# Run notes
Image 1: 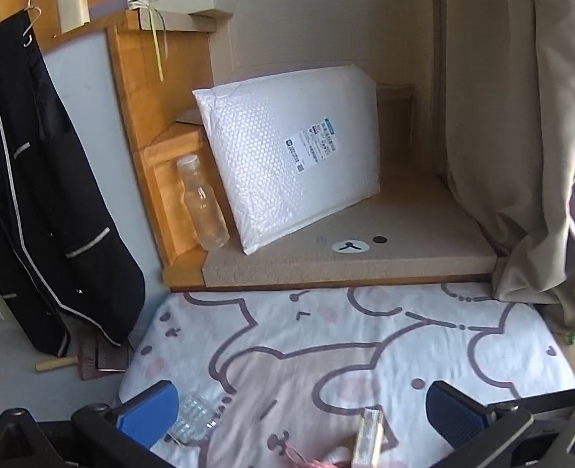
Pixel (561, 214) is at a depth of 40.9 centimeters.
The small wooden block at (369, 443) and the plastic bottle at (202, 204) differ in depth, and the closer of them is the small wooden block.
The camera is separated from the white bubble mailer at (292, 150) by 66.7 centimeters.
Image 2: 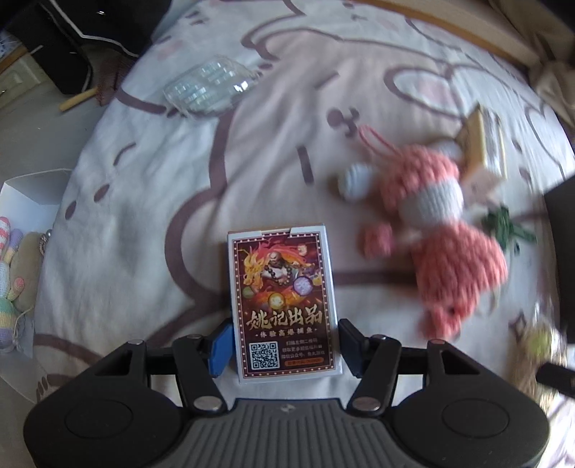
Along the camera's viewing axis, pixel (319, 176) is 17.4 centimeters out.
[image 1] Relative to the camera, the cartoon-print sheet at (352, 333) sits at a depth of 55.0 centimeters.
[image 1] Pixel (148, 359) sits 56.0 centimeters from the camera.
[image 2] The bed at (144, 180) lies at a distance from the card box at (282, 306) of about 14.6 centimeters.
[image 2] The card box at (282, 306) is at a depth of 13.6 centimeters.
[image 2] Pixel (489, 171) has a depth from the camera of 13.4 centimeters.
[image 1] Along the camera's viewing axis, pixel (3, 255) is 53.3 centimeters out.
